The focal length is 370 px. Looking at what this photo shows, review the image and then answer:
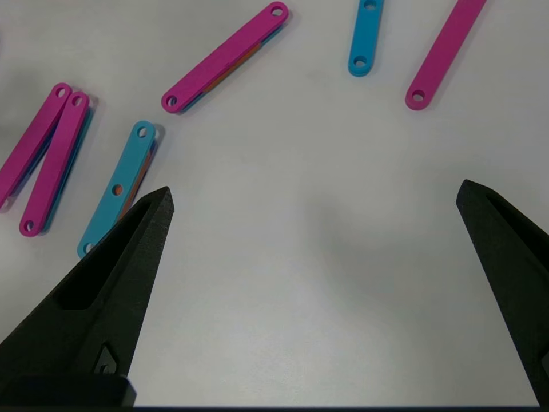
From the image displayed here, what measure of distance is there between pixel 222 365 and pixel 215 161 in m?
0.151

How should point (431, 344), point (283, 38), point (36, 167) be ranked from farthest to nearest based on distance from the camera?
point (36, 167)
point (283, 38)
point (431, 344)

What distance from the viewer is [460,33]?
0.883ft

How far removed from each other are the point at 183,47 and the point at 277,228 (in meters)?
0.182

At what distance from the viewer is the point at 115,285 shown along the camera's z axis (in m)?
0.084

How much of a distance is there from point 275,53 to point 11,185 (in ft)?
0.815

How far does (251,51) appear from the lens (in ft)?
1.004

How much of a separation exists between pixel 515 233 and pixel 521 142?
0.200 m

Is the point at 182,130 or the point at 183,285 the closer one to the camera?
the point at 183,285

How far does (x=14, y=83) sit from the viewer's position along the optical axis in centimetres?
36.1

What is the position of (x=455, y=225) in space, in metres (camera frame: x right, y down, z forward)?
(0.123, 0.013, 0.247)

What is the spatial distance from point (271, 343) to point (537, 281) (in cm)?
20.0

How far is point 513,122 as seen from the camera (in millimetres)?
254

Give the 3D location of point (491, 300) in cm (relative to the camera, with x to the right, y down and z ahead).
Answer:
(13.9, 6.0, 23.2)

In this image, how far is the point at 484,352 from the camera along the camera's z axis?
8.88 inches

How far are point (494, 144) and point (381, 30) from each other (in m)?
0.124

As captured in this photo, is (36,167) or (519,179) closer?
(519,179)

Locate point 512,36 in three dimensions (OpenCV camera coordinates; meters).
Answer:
(0.175, -0.125, 0.267)

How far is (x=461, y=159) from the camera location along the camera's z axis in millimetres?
256

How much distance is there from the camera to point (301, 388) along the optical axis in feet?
0.799

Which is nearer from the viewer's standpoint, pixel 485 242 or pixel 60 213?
pixel 485 242

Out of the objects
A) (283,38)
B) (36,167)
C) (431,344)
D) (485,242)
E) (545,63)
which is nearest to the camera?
(485,242)

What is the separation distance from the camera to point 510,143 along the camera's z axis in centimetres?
25.1
